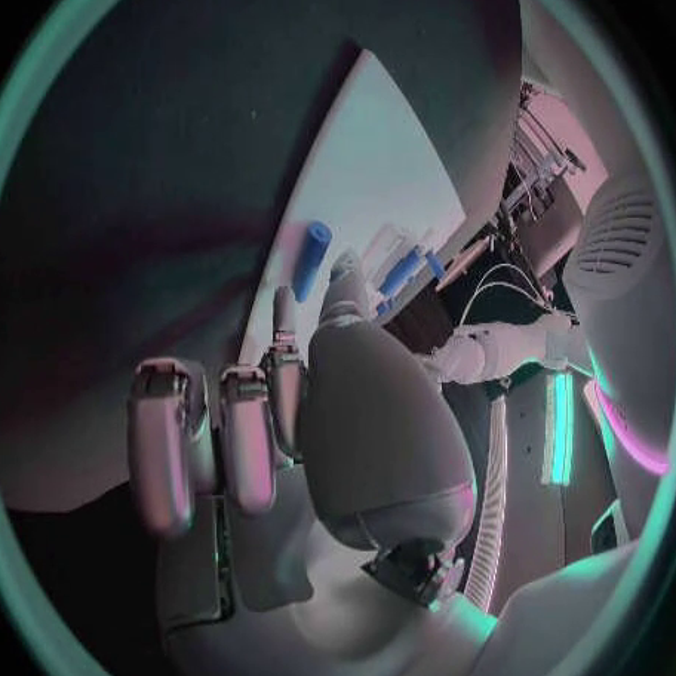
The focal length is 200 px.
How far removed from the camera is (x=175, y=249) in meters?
0.067

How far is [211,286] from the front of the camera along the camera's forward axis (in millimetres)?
98

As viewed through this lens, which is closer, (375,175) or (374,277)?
(375,175)

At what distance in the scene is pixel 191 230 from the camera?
0.067 metres

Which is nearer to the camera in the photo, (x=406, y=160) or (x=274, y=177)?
(x=274, y=177)

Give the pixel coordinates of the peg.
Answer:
(313, 258)

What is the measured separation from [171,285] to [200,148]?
57 millimetres

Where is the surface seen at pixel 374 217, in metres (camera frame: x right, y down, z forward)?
(0.029, -0.075, 0.144)

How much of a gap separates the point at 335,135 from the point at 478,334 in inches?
18.63

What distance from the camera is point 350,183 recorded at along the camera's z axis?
4.03 inches

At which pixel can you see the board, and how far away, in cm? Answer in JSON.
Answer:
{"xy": [346, 184], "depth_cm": 10.2}

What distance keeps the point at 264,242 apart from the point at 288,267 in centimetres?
2.7

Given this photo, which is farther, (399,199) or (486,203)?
(486,203)

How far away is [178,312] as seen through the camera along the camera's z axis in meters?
0.092

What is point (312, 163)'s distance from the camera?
78 millimetres

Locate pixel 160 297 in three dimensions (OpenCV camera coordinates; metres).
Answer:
(-0.090, -0.018, 0.076)

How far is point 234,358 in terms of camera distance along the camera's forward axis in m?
0.180

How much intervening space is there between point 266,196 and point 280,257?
36mm

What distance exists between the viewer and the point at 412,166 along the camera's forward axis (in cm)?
12.1
